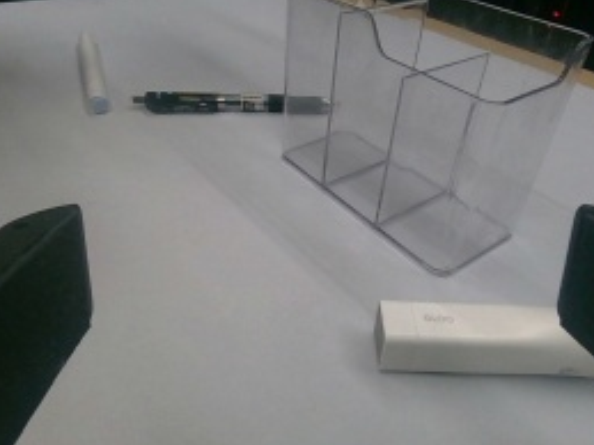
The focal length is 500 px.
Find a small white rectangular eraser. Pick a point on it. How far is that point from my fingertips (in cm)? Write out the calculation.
Where the fingertips would meet: pixel (309, 219), depth ≈ 11.2 cm
Small white rectangular eraser: pixel (478, 338), depth ≈ 17.3 cm
Forward = object depth − fingertip depth = 17.3 − 11.2 = 6.1 cm
Right of the fingertips ≈ 6.4 cm
Down from the fingertips ≈ 4.5 cm
Total distance = √(forward² + right² + down²) = √(6.1² + 6.4² + 4.5²) = 9.9 cm
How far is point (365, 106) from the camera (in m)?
0.225
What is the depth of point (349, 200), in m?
0.259
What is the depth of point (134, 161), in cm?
29.5
